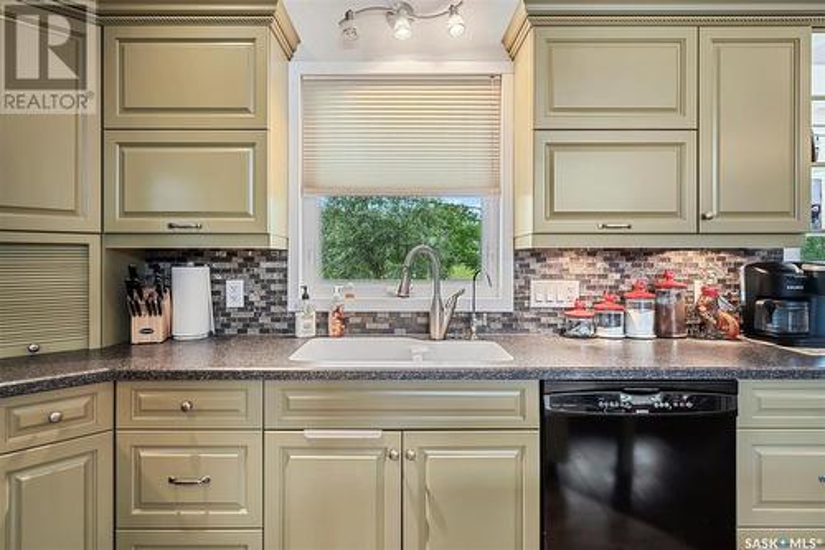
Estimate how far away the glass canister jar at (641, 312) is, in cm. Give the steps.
Edge pixels: (639, 279), (640, 339)
True size: about 26.1 cm
Size in pixels = sqrt((640 - 639)^2 + (339 - 279)^2) = 60 px
Focal length: about 470 px
Distance from the camera = focal length * true size / size in pixels = 470 * 26.1 / 60 = 204.4 cm
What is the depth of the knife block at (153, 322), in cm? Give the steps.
Edge pixels: (164, 293), (164, 341)
True size: about 20.0 cm
Size in pixels = 341 - 293 = 48 px
Distance from the camera = focal length * true size / size in pixels = 470 * 20.0 / 48 = 195.8 cm
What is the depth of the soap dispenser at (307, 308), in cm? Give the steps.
Edge pixels: (306, 285), (305, 337)
True size: about 23.8 cm
Size in pixels = sqrt((306 - 305)^2 + (337 - 285)^2) = 52 px
Distance from the camera = focal length * true size / size in pixels = 470 * 23.8 / 52 = 215.1 cm
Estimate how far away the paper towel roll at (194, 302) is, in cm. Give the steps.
Edge pixels: (190, 265), (190, 340)
True size: about 32.6 cm
Size in pixels = 340 - 265 = 75 px
Distance from the camera = focal length * true size / size in pixels = 470 * 32.6 / 75 = 204.3 cm
